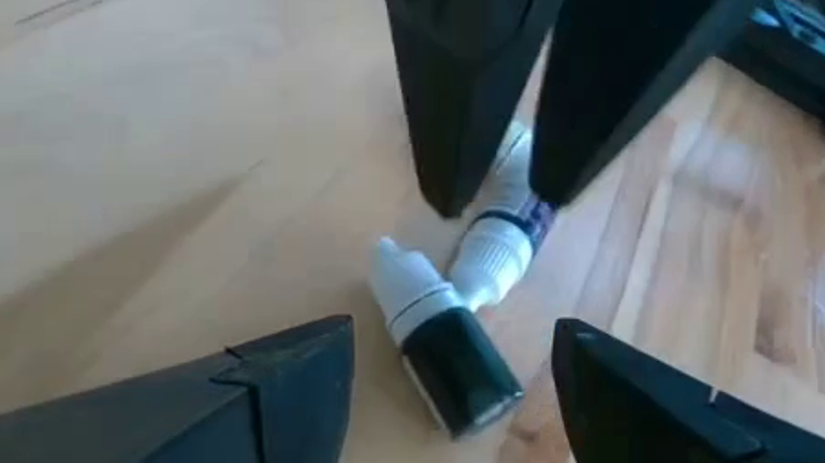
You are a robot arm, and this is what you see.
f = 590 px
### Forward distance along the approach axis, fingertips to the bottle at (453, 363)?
8 millimetres.

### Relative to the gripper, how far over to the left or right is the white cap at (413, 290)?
9 millimetres to the left.

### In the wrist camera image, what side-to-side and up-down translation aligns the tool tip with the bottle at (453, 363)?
1 millimetre to the left, 10 millimetres down.

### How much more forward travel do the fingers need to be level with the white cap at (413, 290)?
21 millimetres.

